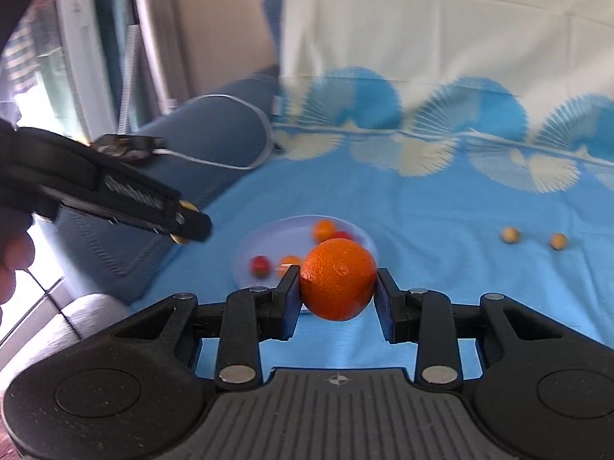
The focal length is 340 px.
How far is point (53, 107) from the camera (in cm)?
164.4
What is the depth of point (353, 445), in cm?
4.1
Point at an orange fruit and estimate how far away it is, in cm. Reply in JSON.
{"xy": [339, 271], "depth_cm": 11.7}
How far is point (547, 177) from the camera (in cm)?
62.4
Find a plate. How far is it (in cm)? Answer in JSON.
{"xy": [283, 238], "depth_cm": 52.9}
